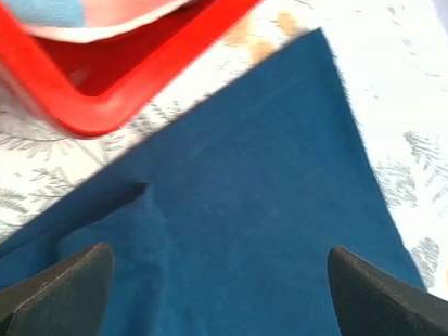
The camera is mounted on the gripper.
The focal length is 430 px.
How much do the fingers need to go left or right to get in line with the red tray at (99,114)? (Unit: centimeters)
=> left: 4.3 centimetres
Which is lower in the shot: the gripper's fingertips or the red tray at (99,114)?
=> the gripper's fingertips
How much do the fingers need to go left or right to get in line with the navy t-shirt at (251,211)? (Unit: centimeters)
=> right: 2.2 centimetres
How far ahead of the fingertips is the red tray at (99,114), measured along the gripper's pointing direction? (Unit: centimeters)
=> approx. 4.2 centimetres
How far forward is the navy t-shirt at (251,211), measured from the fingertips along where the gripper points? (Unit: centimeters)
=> approx. 10.1 centimetres
